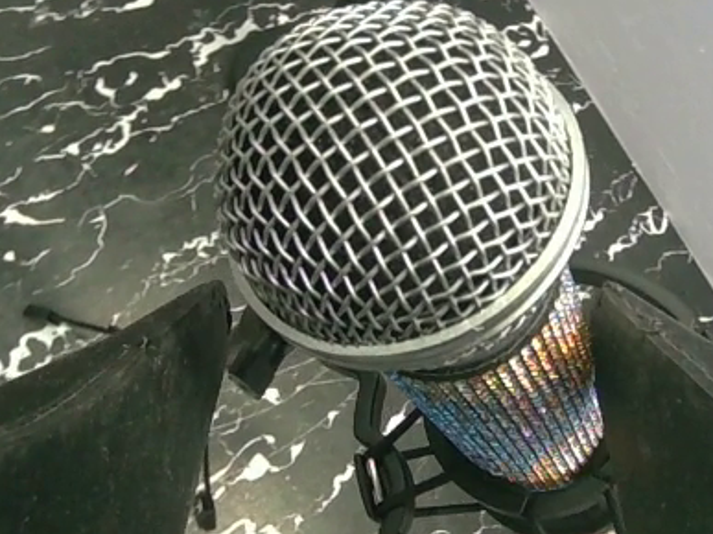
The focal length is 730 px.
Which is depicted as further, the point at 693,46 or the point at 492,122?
the point at 693,46

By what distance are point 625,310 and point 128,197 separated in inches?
17.39

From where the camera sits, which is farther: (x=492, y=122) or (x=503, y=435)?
(x=503, y=435)

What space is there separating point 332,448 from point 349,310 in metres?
0.442

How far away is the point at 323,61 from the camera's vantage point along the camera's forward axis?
0.099 m

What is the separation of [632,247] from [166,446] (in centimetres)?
61.8

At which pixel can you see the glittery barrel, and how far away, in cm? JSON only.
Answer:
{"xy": [520, 400], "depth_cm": 12.7}

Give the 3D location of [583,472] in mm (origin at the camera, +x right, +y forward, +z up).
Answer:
(48, 154, -44)

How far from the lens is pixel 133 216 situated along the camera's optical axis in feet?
1.672

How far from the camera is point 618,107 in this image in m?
0.669

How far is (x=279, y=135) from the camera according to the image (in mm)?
99

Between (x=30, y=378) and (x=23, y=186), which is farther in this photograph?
(x=23, y=186)

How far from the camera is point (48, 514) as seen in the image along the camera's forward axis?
0.081 meters

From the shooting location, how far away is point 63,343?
0.479m

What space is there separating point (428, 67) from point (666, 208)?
0.660m

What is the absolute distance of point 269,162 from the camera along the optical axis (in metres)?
0.100

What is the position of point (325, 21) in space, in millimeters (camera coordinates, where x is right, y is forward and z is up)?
(-5, 104, 36)

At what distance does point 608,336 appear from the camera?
129 mm
